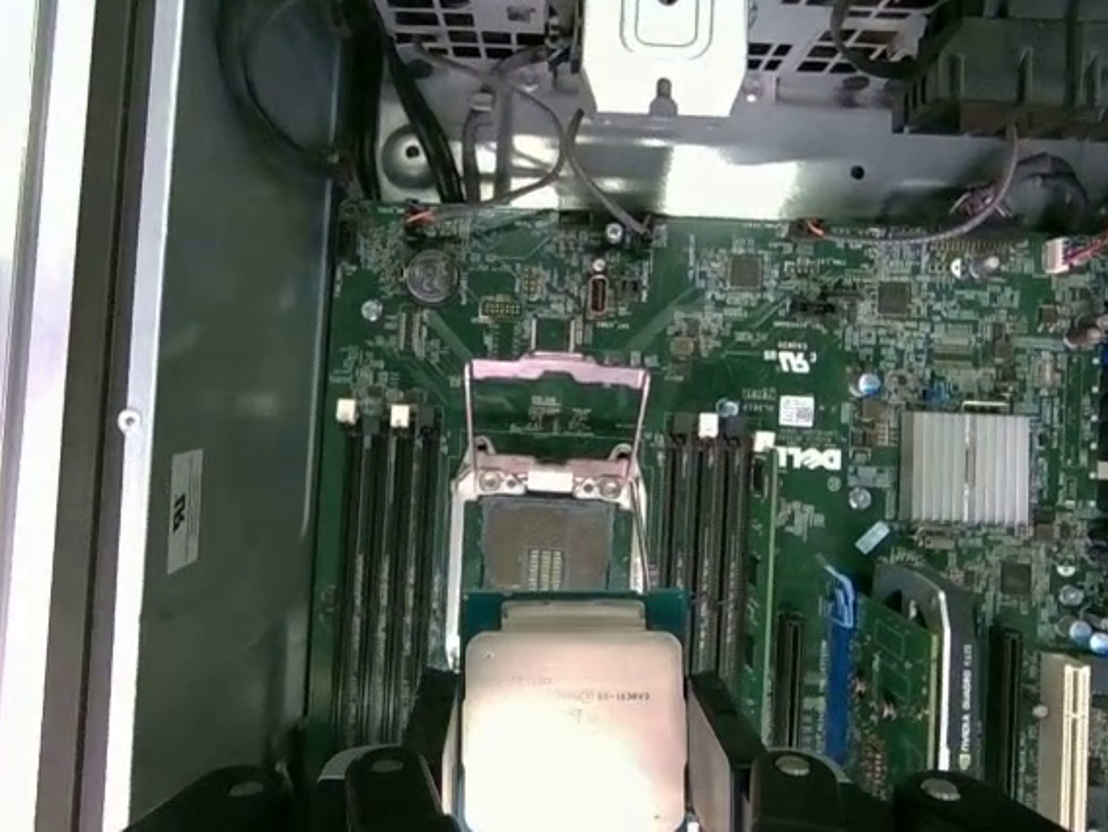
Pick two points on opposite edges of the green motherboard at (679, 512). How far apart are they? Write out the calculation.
True span: about 29.9 cm
Edge pixels: (320, 498), (1090, 530)
Apparent span = sqrt((1090 - 320)^2 + (530 - 498)^2) = 771 px
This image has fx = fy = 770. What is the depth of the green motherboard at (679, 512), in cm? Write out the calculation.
Distance = focal length * true span / apparent span = 770 * 29.9 / 771 = 29.9 cm
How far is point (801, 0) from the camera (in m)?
0.26
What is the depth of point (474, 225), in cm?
30.8
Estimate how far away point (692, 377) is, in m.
0.30
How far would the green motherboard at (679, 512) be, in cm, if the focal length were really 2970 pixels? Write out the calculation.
Distance = focal length * true span / apparent span = 2970 * 29.9 / 771 = 115.2 cm
